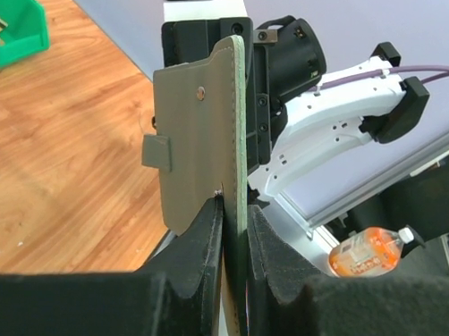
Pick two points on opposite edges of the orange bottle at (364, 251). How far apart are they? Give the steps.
Real size ≈ 16.0 cm
Edges: (331, 251), (401, 251)
Size in pixels = 401 − 331 = 70 px
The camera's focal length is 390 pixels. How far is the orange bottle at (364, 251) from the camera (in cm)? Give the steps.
Depth = focal length × real size / size in pixels = 390 × 16.0 / 70 = 89.1 cm
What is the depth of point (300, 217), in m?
0.972
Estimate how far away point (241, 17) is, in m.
0.245
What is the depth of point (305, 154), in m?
0.573
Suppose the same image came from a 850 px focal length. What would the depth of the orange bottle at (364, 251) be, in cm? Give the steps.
Depth = focal length × real size / size in pixels = 850 × 16.0 / 70 = 194.3 cm
